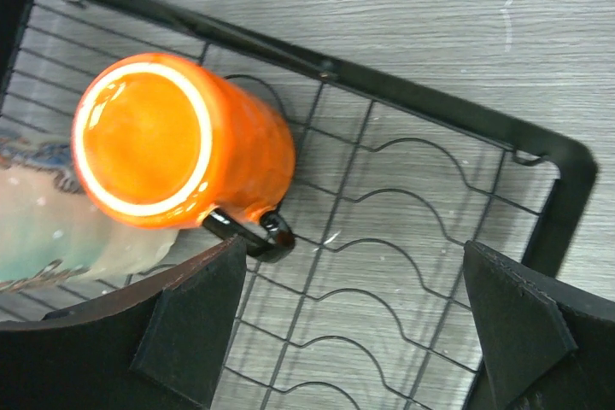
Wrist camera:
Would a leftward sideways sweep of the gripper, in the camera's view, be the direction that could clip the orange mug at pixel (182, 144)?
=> yes
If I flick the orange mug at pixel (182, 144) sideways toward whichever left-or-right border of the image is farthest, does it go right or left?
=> right
